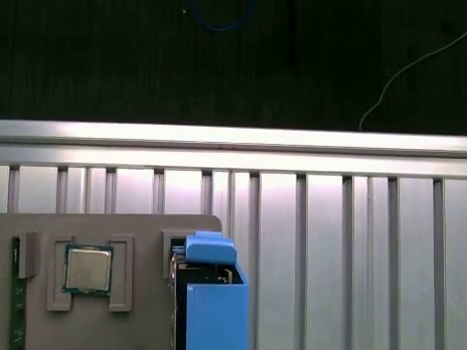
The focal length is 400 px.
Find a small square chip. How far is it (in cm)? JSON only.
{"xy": [88, 263], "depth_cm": 30.2}
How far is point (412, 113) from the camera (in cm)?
117.9
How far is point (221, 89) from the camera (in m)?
1.153
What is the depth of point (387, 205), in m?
0.336
